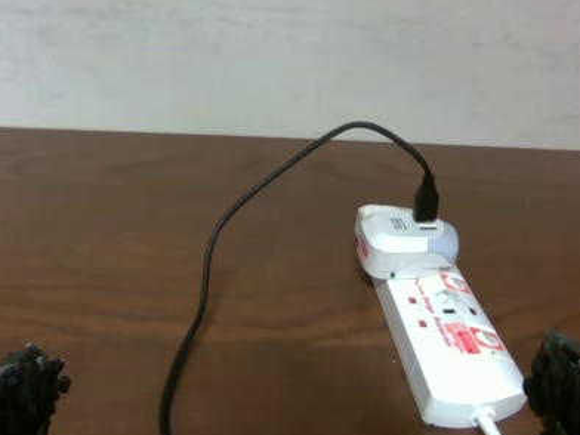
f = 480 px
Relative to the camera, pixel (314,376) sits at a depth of 12 inches.
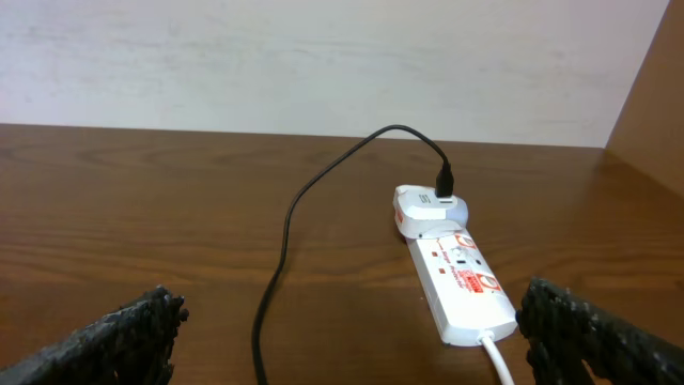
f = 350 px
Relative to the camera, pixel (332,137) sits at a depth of 24 inches.
